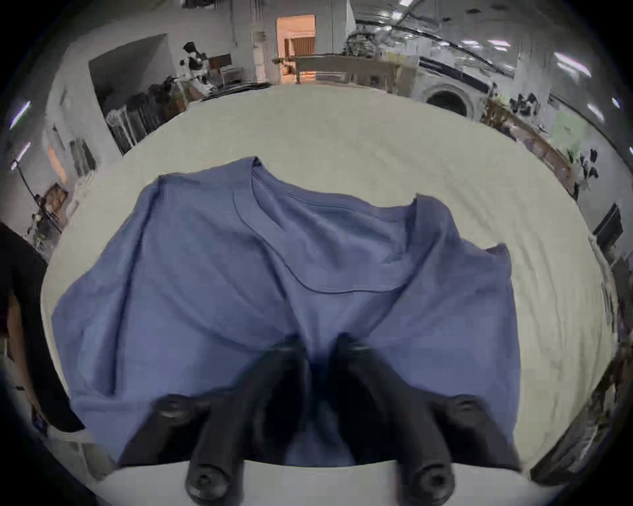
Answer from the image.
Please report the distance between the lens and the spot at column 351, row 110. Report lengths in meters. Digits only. 0.336
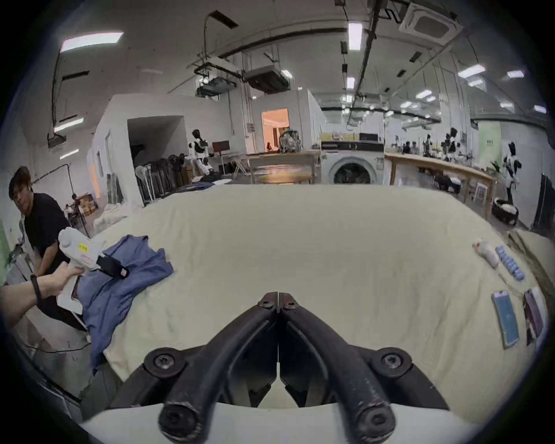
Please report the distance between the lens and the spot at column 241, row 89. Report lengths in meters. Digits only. 4.958
